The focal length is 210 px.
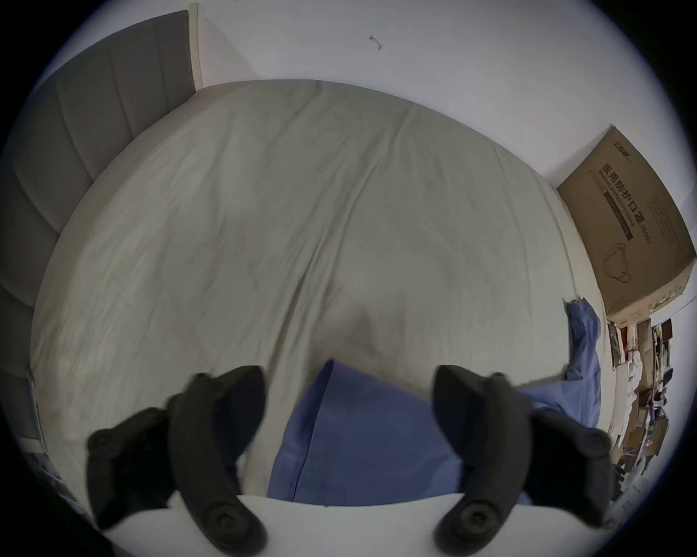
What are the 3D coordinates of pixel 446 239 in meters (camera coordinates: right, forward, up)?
(0.111, 0.217, 0.046)

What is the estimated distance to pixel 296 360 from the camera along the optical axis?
14.1cm

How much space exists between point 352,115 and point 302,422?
1.501 feet

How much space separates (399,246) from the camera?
0.199 m

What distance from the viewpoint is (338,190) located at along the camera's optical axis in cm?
21.6

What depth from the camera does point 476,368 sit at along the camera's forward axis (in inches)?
6.32

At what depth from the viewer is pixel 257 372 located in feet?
0.310

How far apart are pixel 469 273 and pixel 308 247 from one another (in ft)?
0.562

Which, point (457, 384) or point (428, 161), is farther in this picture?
point (428, 161)

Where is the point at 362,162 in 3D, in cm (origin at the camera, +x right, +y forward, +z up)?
(1.9, 24.8, 15.6)

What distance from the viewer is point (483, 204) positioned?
10.60 inches

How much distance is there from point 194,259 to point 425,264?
8.73 inches

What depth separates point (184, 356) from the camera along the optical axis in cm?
12.2

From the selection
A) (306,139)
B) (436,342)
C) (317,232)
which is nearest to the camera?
(436,342)

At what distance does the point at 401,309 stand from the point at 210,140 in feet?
1.211

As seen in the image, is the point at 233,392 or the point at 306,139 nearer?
the point at 233,392

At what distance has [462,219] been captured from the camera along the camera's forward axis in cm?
23.9
